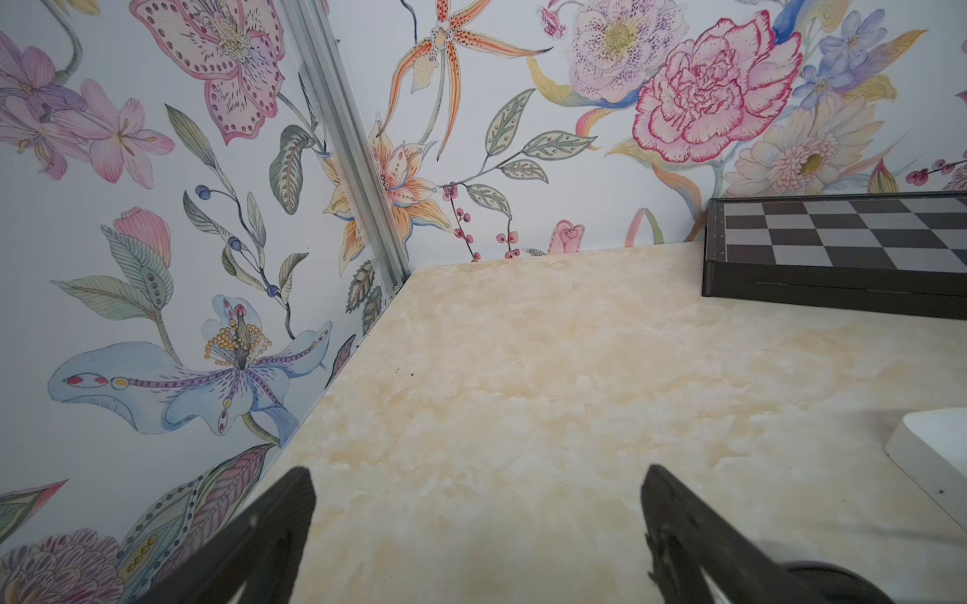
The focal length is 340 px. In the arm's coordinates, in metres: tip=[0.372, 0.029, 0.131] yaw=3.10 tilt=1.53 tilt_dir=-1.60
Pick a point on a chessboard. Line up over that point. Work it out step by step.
Chessboard: at (864, 252)
Spot straight below the gripper: below the image
Error right in the image: about 0.310 m
Error up in the image: about 0.203 m
Image right, in the arm's axes = (cos(yaw), sin(yaw)) = (cos(3.10), sin(3.10)) = (-0.999, 0.042)
Image up, in the arm's axes = (-sin(yaw), cos(yaw)) = (-0.042, -0.999)
Move = error right * image right + error up * image up = 0.310 * (-0.999, 0.042) + 0.203 * (-0.042, -0.999) = (-0.318, -0.190) m
Target = tip + move = (0.372, 0.029) + (-0.318, -0.190) = (0.054, -0.161) m
Length of the move = sqrt((-0.318)^2 + (-0.190)^2) = 0.370 m
Already lined up (within 0.02 m)? 0.370 >= 0.02, so no
